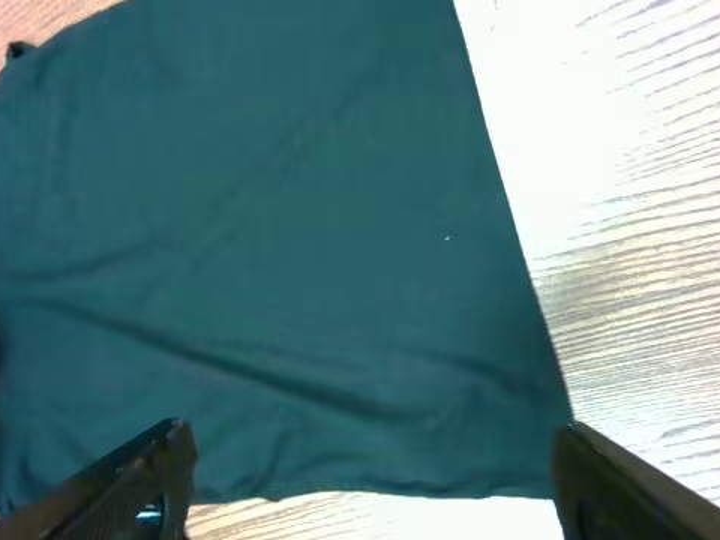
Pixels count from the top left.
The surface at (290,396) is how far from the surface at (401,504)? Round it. 13cm.
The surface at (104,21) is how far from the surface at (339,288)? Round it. 32cm.
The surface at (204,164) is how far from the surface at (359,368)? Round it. 22cm.
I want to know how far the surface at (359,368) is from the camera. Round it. 39cm.
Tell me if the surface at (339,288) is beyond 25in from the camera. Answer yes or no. No.
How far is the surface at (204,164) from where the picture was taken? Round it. 42cm.
